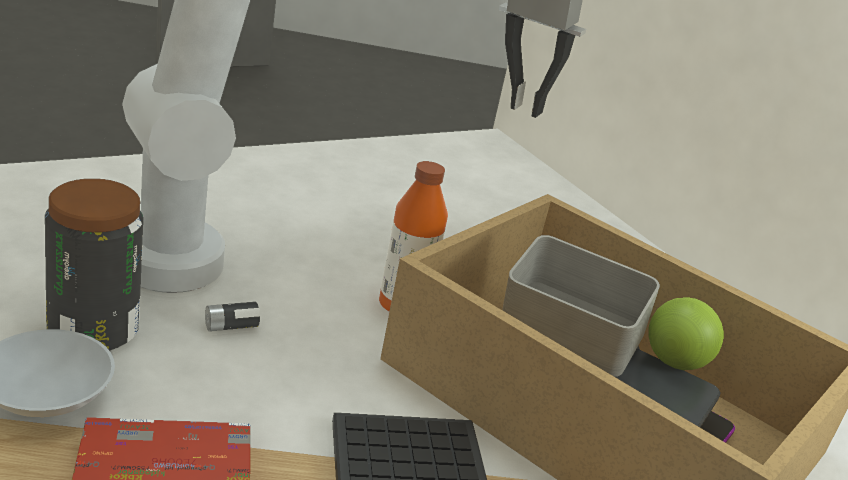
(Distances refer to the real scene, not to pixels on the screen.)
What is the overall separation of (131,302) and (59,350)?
0.247 feet

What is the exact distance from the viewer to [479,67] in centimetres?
378.9

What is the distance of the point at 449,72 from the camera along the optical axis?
367.0 cm

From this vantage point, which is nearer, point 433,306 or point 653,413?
point 653,413

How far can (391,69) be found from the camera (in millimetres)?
3581

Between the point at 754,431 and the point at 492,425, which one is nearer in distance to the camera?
the point at 492,425

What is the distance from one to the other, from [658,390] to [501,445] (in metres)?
0.158

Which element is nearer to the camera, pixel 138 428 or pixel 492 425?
pixel 138 428

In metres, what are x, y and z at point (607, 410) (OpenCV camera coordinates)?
(0.154, 0.143, 0.799)

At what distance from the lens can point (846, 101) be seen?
1.036 metres

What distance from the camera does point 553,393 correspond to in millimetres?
831

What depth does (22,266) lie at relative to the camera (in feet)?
3.257

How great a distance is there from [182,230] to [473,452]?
38.3 cm

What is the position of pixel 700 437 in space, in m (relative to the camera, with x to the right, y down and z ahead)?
(0.218, 0.155, 0.750)

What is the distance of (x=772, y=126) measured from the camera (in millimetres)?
1120

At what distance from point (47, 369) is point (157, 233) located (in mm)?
192

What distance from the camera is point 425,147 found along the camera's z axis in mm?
1450
